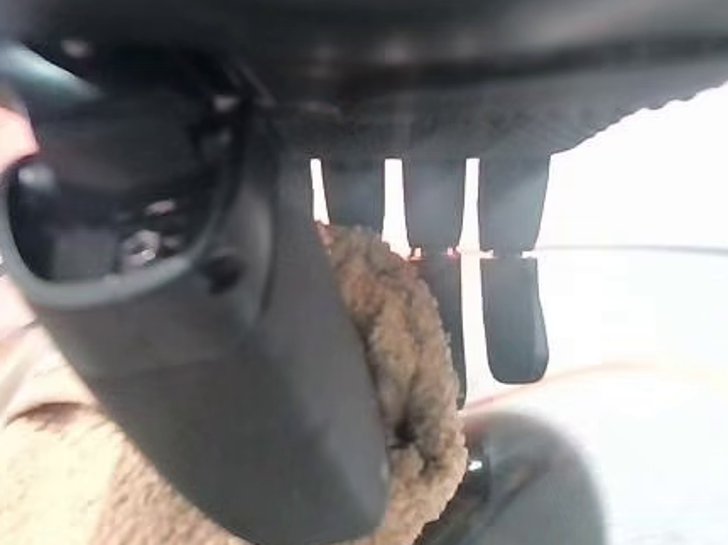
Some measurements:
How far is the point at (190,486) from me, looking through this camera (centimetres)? 7 cm
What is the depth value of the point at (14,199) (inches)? 2 in
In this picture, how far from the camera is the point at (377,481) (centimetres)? 8 cm
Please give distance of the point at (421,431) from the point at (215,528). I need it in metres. 0.04 m
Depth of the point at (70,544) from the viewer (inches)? 3 in
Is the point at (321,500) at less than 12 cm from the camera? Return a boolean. true
